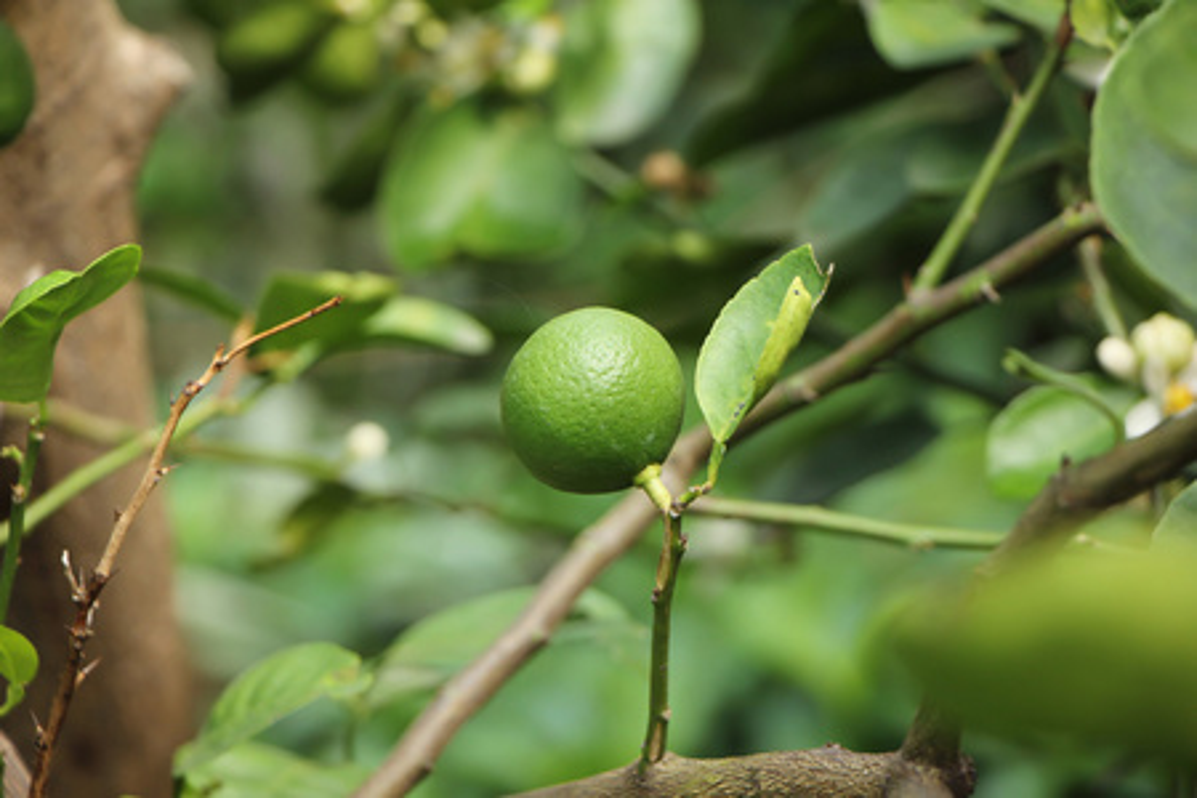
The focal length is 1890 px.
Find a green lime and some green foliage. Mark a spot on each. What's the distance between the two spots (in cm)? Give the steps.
Green lime: at (594, 400), depth ~ 42.8 cm
Green foliage: at (756, 339), depth ~ 42.6 cm
Difference in the image plane ~ 3.9 cm
Depth difference = 42.8 - 42.6 = 0.2 cm
Total distance = sqrt(difference in the image plane**2 + depth difference**2) = sqrt(3.9**2 + 0.2**2) = 3.9 cm
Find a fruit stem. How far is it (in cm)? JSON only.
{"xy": [663, 642], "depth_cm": 41.4}
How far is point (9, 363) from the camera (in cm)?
46.4
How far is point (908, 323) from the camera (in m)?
0.58
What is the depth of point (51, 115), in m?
0.62
